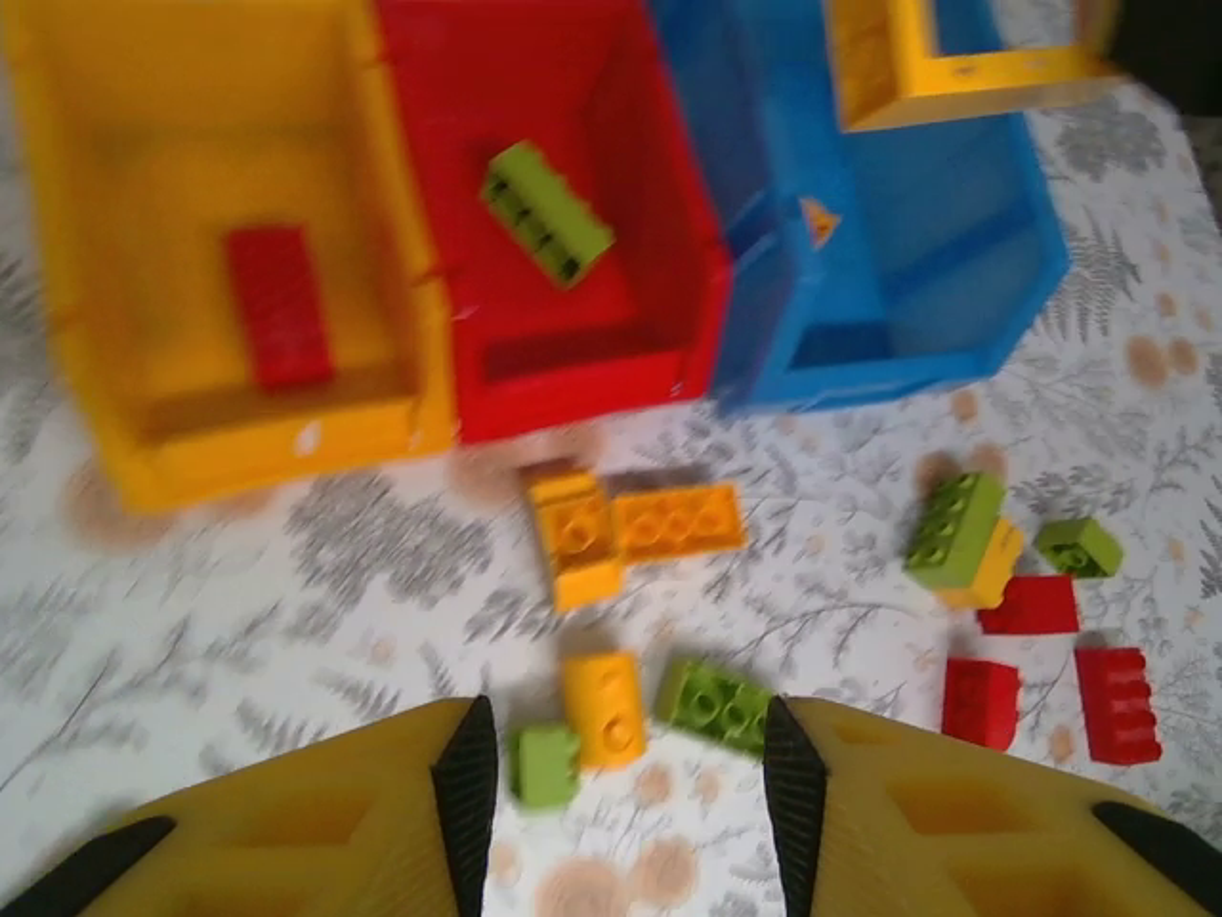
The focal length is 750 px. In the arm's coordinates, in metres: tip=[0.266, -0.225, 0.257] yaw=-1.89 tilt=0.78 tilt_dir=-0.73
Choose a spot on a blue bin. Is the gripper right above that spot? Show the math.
Blue bin: pixel (944, 258)
Spot straight below the gripper: (420, 675)
Gap right in the image ≈ 0.253 m
Gap up in the image ≈ 0.210 m
Image right, in the arm's axes = (cos(yaw), sin(yaw)) = (cos(-1.89), sin(-1.89)) = (-0.314, -0.949)
Image up, in the arm's axes = (-sin(yaw), cos(yaw)) = (0.949, -0.314)
Move = gap right × image right + gap up × image up = 0.253 × (-0.314, -0.949) + 0.210 × (0.949, -0.314) = (0.120, -0.306) m
Target = tip + move = (0.266, -0.225) + (0.120, -0.306) = (0.386, -0.531) m
Length of the move = √(0.120² + (-0.306)²) = 0.329 m
Lined up (within 0.02 m)? 0.329 ≥ 0.02, so no
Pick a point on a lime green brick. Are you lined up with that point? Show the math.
Lime green brick: pixel (965, 507)
Spot straight below the gripper: (420, 675)
Gap right in the image ≈ 0.274 m
Gap up in the image ≈ 0.081 m
Image right, in the arm's axes = (cos(yaw), sin(yaw)) = (cos(-1.89), sin(-1.89)) = (-0.314, -0.949)
Image up, in the arm's axes = (-sin(yaw), cos(yaw)) = (0.949, -0.314)
Move = gap right × image right + gap up × image up = 0.274 × (-0.314, -0.949) + 0.081 × (0.949, -0.314) = (-0.009, -0.285) m
Target = tip + move = (0.266, -0.225) + (-0.009, -0.285) = (0.257, -0.510) m
Length of the move = √((-0.009)² + (-0.285)²) = 0.285 m
Lined up (within 0.02 m)? 0.285 ≥ 0.02, so no
